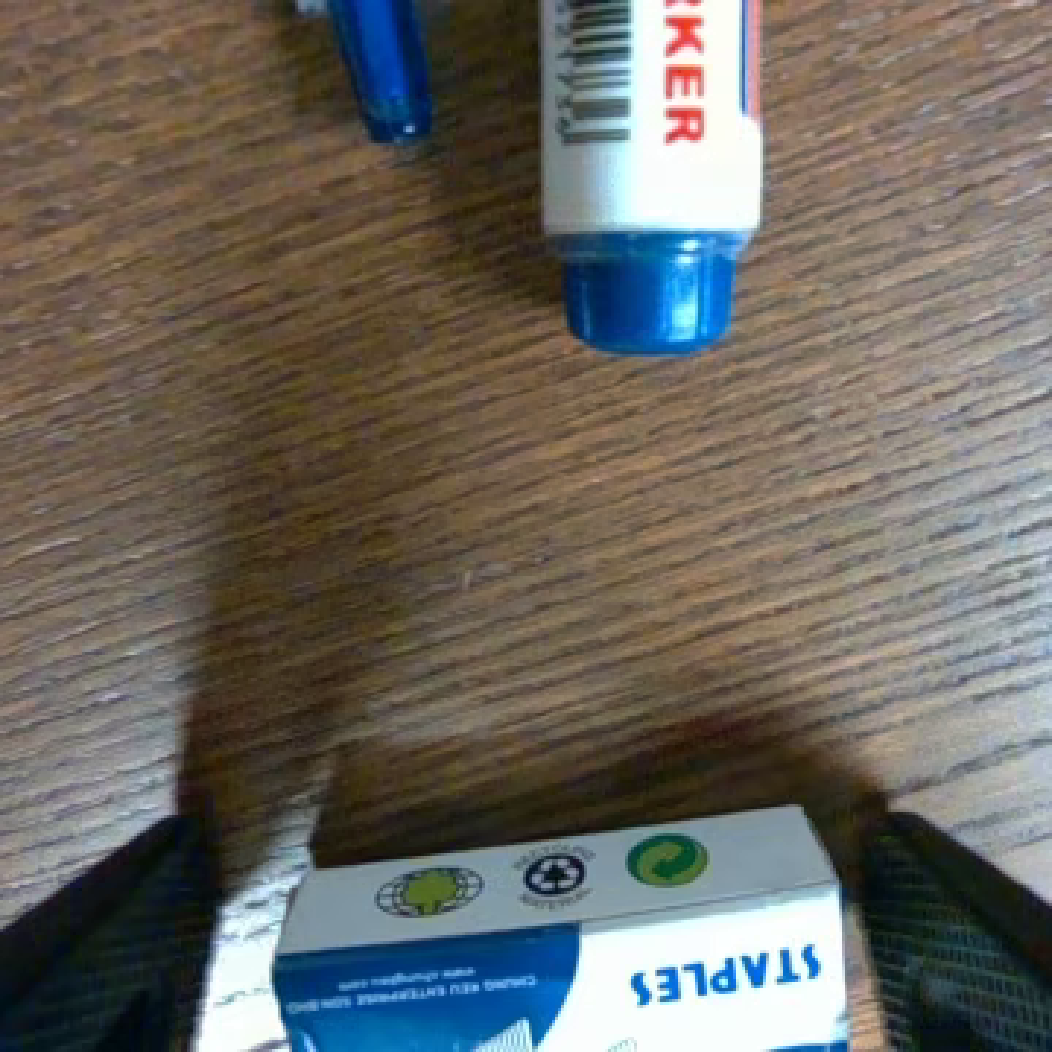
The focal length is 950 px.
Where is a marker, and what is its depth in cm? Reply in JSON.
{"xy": [650, 59], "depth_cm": 6.3}
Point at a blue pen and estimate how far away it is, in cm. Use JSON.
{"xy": [395, 103], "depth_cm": 7.0}
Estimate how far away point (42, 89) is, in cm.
7.8
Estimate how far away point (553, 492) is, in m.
0.089
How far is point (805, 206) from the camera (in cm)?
8.2
